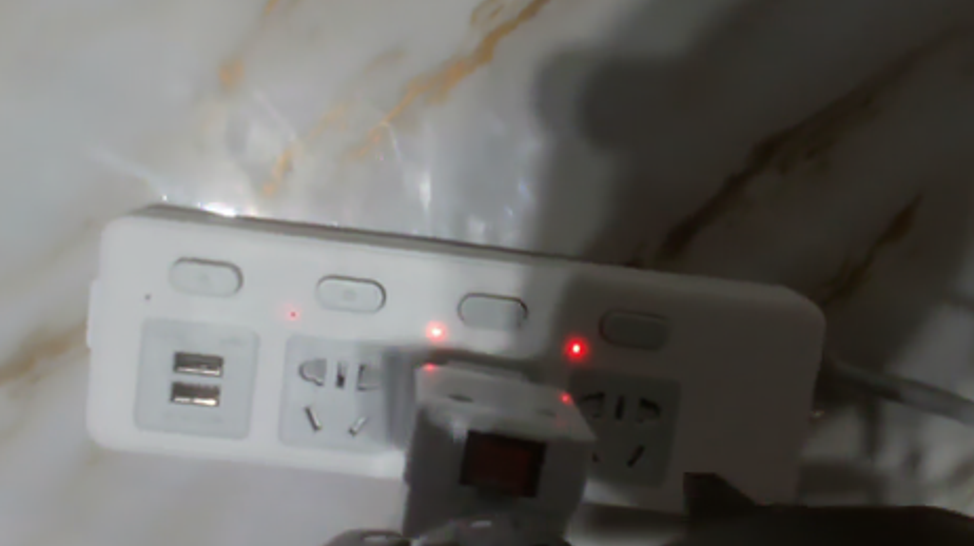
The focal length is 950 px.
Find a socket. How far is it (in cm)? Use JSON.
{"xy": [332, 416], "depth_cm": 28.2}
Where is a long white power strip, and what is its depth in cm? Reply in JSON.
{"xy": [266, 327], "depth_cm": 27.7}
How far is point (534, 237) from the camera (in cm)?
30.8
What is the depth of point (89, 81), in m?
0.297
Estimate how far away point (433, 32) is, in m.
0.298
